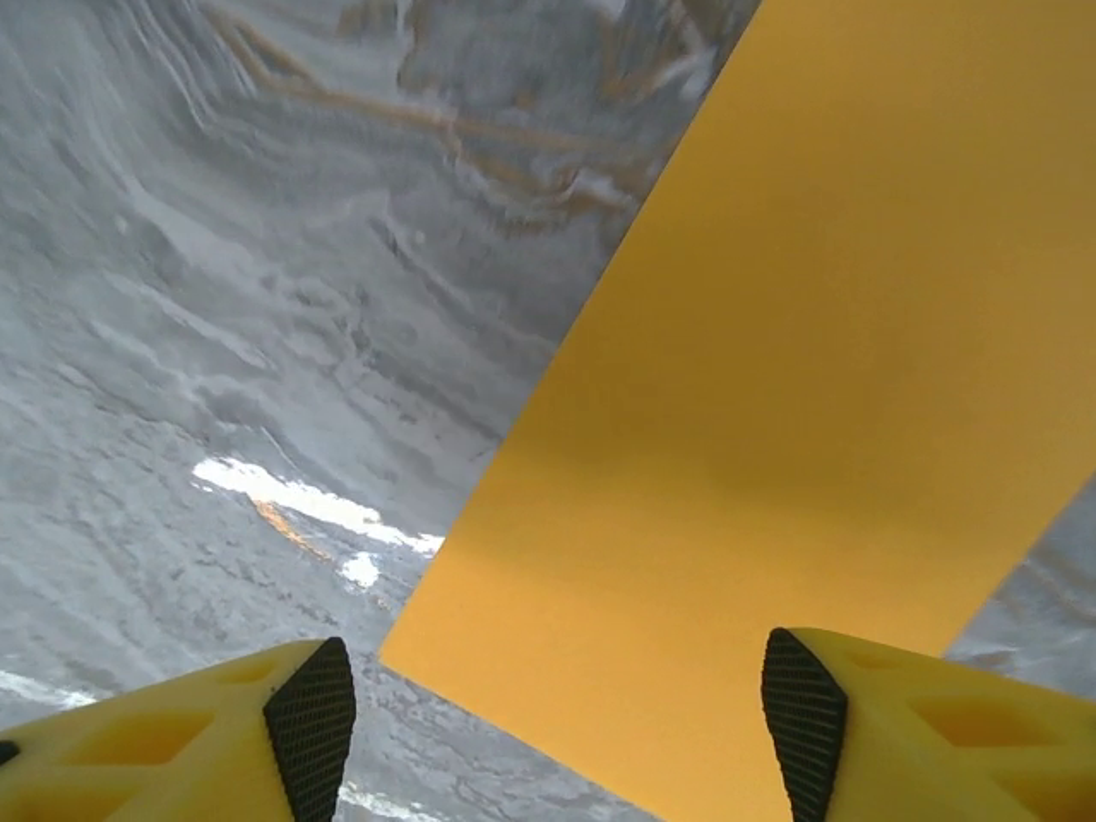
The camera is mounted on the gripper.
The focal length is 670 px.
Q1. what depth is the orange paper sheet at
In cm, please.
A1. About 11.9cm.

